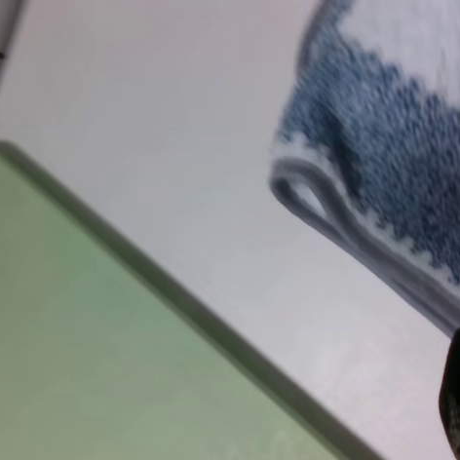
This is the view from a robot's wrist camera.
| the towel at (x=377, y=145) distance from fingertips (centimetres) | 11.8 |
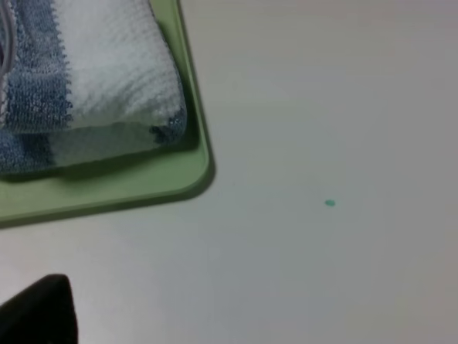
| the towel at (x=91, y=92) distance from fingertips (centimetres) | 25.6 |
